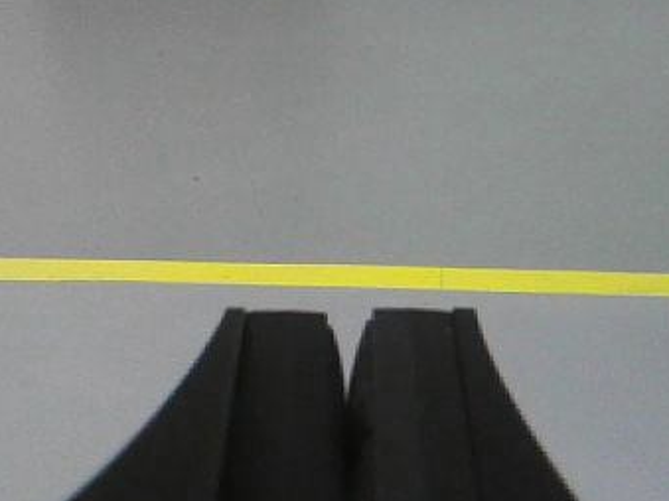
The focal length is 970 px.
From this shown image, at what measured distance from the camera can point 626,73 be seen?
1997mm

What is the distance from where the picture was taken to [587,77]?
2.00 metres

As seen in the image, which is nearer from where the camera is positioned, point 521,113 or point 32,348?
point 32,348

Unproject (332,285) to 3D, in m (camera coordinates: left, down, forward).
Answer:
(0.003, 0.052, 1.505)

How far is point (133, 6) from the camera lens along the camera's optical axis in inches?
93.78

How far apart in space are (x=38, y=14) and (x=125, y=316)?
1202 millimetres

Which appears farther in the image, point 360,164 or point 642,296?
point 360,164

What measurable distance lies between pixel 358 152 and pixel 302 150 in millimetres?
104

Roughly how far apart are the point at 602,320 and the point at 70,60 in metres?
1.33

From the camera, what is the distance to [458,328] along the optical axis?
0.13m

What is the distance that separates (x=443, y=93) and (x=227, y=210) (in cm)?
55.6

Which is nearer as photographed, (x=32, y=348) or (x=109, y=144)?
(x=32, y=348)

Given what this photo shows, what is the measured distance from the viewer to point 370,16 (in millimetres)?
2278

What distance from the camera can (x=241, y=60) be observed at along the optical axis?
2.12 m

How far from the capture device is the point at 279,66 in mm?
2098

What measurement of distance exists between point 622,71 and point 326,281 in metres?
0.89

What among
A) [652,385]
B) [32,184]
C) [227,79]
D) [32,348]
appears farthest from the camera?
[227,79]

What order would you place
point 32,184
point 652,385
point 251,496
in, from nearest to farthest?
point 251,496 < point 652,385 < point 32,184

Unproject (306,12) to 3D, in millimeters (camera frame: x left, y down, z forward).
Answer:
(68, -574, 2315)

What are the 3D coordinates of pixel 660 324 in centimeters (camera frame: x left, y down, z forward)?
(-46.1, 10.3, 140.5)

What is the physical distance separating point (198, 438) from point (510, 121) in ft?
5.98

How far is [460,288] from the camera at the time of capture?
1487 mm

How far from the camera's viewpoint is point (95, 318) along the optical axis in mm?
1470
